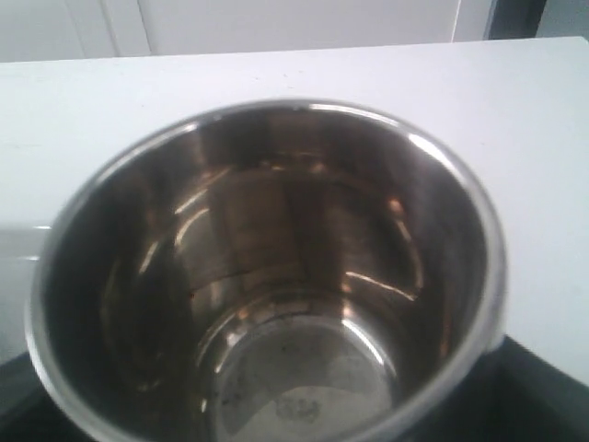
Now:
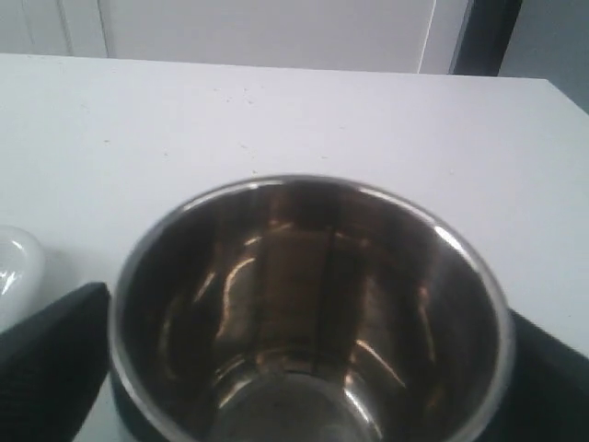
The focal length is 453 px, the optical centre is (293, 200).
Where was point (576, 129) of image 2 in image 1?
out of view
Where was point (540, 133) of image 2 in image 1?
[571, 94]
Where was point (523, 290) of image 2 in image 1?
[548, 247]
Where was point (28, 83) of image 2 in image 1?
[98, 97]
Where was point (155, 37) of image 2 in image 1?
[193, 30]
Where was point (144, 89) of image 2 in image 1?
[196, 92]
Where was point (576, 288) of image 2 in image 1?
out of view
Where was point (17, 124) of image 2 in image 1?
[97, 136]
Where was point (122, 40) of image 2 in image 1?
[164, 37]
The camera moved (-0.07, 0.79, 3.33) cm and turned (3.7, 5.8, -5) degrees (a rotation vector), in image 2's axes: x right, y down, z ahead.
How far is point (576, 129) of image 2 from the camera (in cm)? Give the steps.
In image 1: out of view, so can't triangulate
Depth ~ 30.5 cm
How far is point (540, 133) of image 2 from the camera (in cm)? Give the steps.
In image 1: (571, 94)
Lens distortion: small
With the camera's turn undone = (571, 94) rotated by (-3.7, -5.8, 5) degrees = (515, 150)
Shift in x = 515 - 540 = -25 px
Pixels from centre = 515 - 293 = 222 px
Depth = (focal length * move right - pixels from centre * move ahead) / shift = (453 * (-0.07) - 222 * 3.33) / (-25) = (-31.71 - 739.26) / (-25) = -770.97 / (-25) = 30.8 cm
